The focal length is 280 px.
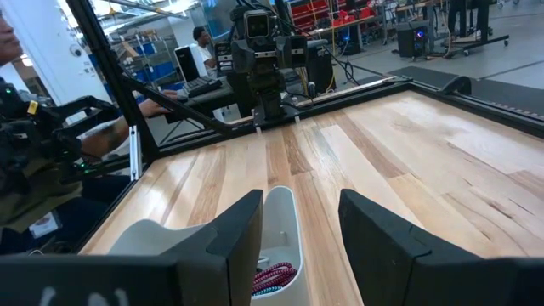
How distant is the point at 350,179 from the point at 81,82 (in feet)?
14.447

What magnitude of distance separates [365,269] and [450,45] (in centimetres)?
540.2

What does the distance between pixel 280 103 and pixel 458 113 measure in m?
0.412

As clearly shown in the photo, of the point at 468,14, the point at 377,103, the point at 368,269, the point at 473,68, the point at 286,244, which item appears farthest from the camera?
the point at 468,14

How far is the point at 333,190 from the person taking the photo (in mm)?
416

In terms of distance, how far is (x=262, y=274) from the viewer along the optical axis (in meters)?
0.276

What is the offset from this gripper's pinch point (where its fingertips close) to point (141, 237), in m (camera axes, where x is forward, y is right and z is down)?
(0.198, -0.162, 0.075)

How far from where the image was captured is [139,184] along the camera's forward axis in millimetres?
661

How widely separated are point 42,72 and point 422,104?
4293mm

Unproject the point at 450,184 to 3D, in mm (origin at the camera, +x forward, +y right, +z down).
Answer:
(358, 229, 39)

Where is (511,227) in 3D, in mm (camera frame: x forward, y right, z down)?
(273, 236, 73)

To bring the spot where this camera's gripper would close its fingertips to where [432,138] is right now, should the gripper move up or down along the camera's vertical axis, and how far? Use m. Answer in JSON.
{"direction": "up", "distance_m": 0.047}

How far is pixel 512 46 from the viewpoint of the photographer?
3.893 m

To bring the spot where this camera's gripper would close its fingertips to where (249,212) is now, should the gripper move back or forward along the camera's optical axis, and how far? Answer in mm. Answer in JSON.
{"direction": "back", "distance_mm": 27}

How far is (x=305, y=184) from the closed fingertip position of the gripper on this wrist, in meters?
0.349

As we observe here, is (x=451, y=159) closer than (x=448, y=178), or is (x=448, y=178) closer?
(x=448, y=178)

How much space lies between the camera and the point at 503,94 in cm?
263.0

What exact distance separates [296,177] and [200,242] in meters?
0.424

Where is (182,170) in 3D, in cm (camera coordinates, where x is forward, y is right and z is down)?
(66.4, -22.6, 3.8)

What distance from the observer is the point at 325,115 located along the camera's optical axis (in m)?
0.747

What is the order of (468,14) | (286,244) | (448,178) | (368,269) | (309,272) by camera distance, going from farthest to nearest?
1. (468,14)
2. (448,178)
3. (286,244)
4. (309,272)
5. (368,269)

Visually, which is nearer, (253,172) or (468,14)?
(253,172)

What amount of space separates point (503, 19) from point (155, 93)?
6717 mm

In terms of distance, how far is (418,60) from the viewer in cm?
449.6

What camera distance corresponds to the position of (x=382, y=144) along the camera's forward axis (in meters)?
0.509

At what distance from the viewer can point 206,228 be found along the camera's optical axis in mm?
72

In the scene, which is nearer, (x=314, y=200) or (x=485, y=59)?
(x=314, y=200)
